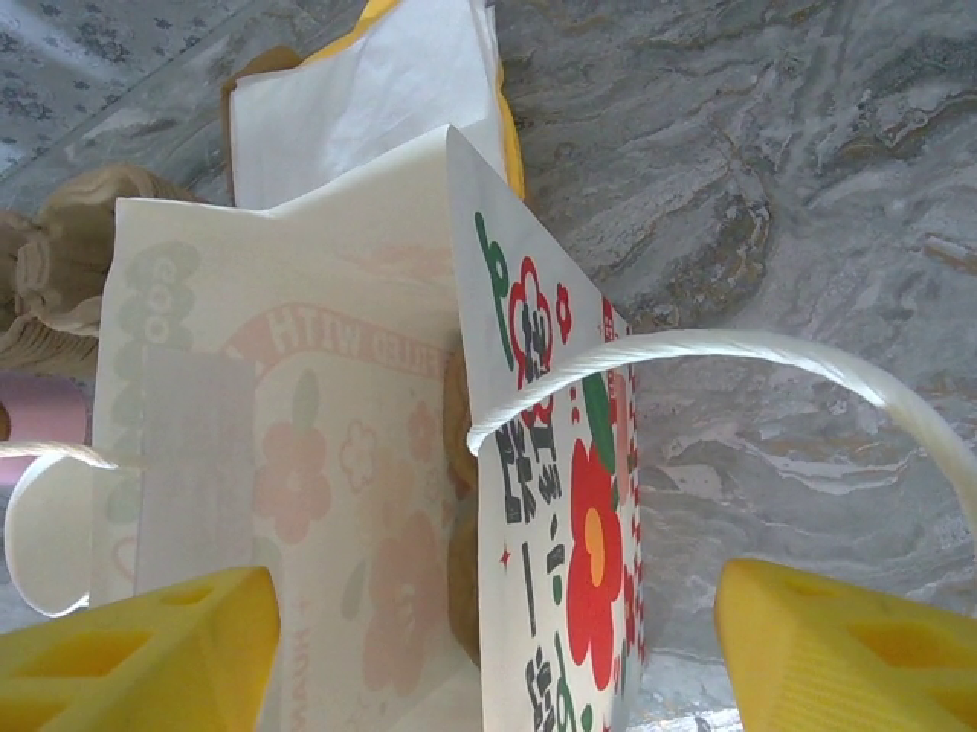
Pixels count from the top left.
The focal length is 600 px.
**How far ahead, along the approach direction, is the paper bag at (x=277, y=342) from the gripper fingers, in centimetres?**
13.0

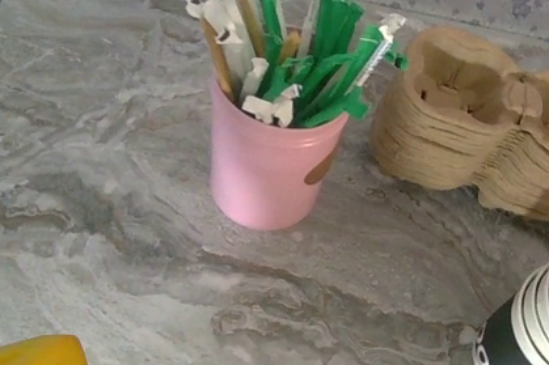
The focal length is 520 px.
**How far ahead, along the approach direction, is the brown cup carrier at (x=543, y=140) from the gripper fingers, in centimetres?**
31.7

